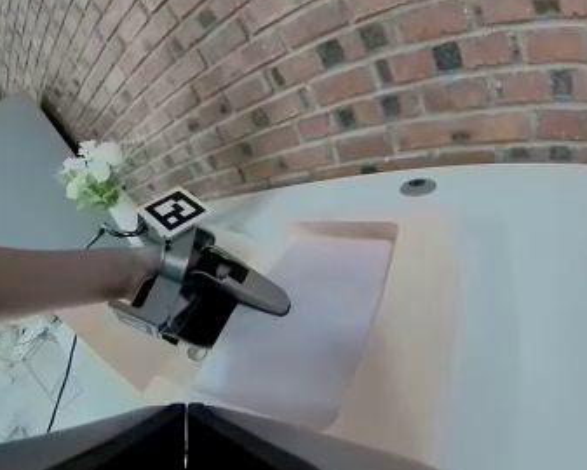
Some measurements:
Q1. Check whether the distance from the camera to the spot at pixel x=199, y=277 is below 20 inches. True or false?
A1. true

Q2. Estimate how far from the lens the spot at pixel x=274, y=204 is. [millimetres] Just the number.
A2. 602

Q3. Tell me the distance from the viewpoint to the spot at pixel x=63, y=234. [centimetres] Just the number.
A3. 76.2

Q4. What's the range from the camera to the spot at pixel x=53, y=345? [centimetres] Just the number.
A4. 155.8

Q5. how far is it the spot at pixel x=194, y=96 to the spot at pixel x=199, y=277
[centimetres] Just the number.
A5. 52.8

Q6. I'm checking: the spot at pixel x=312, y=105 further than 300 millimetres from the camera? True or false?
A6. true

